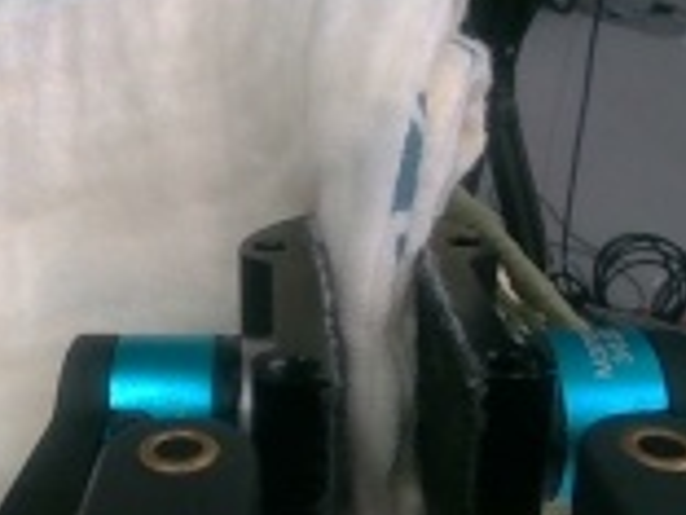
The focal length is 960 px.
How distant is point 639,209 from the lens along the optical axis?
175.9 centimetres

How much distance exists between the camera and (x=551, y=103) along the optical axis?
2.001 meters

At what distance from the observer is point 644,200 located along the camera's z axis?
69.96 inches

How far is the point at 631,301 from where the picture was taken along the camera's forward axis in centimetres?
147.5

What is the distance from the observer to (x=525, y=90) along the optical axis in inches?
79.87

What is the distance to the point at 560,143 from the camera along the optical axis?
1903 mm
